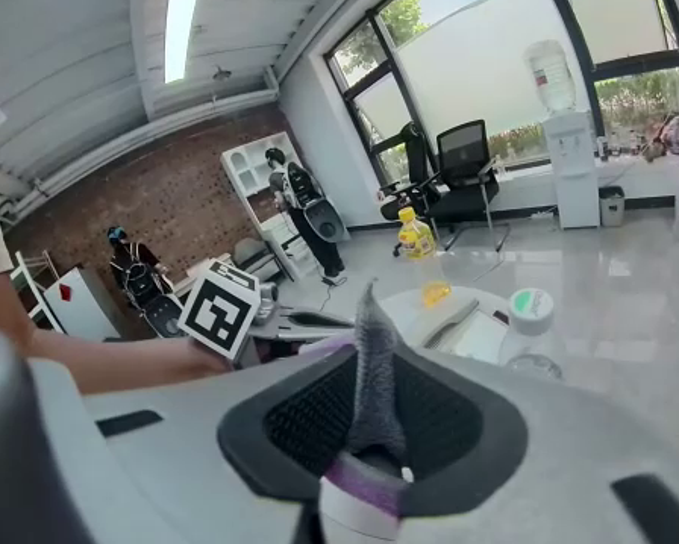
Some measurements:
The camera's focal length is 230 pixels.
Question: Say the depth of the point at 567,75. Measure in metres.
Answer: 0.65

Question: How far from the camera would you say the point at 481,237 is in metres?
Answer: 1.80

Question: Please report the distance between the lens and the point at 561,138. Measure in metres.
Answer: 0.89

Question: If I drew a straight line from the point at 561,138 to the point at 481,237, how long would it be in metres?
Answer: 1.06

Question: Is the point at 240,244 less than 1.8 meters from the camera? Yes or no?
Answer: No

